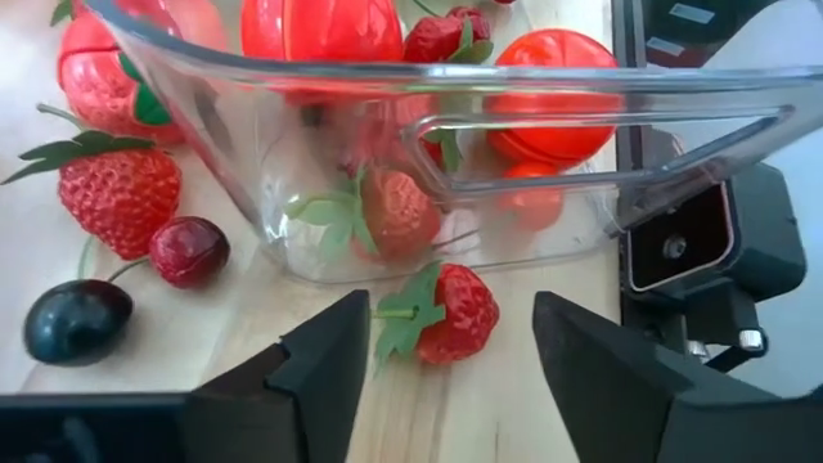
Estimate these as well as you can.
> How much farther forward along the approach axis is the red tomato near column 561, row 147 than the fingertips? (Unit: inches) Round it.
Still 2 inches.
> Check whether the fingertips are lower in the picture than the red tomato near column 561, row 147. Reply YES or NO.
YES.
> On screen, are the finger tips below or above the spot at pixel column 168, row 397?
In the camera image, the finger tips are above the spot at pixel column 168, row 397.
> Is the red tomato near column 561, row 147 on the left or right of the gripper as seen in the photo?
Going by the photo, right.
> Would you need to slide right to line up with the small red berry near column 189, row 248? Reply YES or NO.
NO
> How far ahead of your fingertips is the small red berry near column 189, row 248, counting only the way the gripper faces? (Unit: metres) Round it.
Estimated 0.02 metres.
